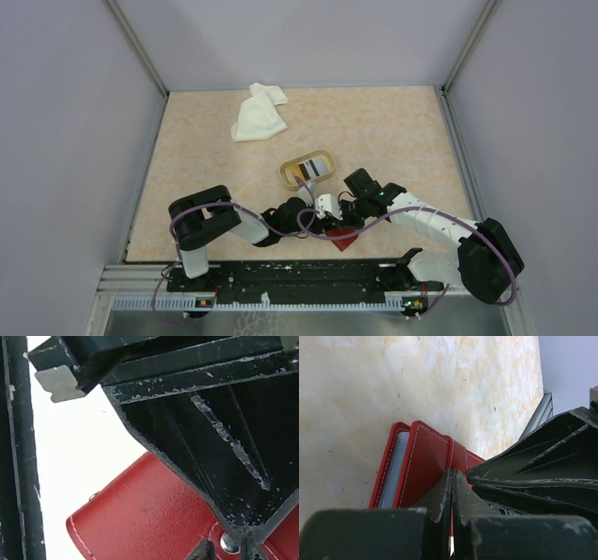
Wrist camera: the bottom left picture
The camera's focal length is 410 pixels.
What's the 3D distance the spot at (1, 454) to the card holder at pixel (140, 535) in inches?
2.9
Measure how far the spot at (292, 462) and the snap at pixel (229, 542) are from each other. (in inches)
2.2
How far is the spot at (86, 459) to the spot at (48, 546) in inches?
1.8
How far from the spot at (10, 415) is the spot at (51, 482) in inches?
1.3
